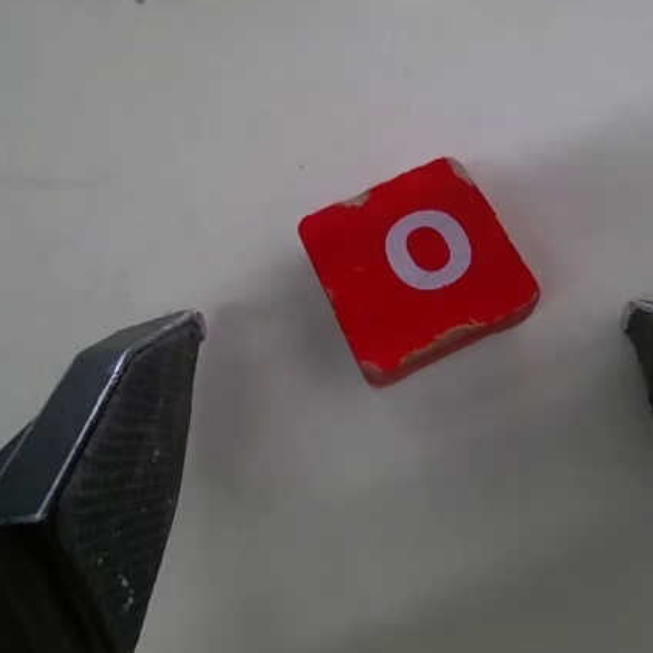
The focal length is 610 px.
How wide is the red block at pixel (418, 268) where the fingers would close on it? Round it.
I'd put it at 3 centimetres.
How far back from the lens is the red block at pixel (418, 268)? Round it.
Somewhere near 10 centimetres.
